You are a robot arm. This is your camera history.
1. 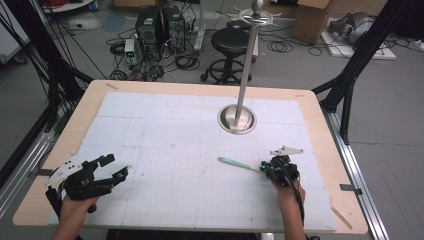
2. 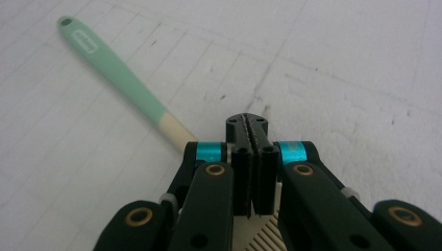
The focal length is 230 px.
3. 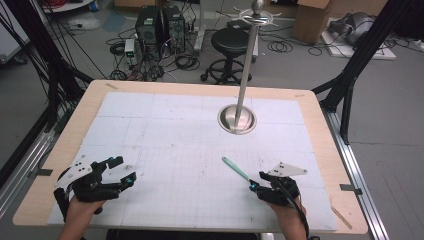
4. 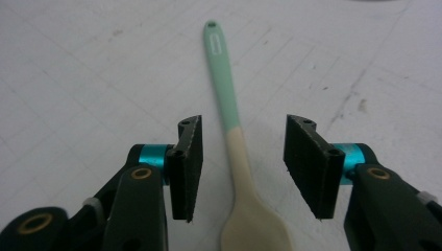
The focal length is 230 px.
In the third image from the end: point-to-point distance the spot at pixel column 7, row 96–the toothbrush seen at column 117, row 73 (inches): 2.5
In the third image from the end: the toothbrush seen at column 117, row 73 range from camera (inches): 5.2
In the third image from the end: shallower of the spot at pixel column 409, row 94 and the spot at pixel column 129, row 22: spot at pixel column 409, row 94
